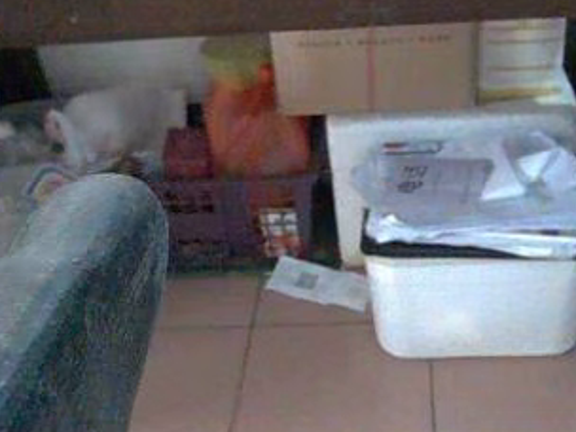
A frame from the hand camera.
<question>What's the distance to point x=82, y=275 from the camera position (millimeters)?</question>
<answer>77mm</answer>
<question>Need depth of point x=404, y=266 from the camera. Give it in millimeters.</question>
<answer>1010mm</answer>
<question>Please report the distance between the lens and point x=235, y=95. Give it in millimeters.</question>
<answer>1214mm</answer>
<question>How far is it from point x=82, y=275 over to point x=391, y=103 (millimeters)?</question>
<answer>1094mm</answer>
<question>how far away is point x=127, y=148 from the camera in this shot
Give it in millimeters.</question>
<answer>1290mm</answer>
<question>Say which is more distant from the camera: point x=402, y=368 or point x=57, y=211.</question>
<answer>point x=402, y=368</answer>
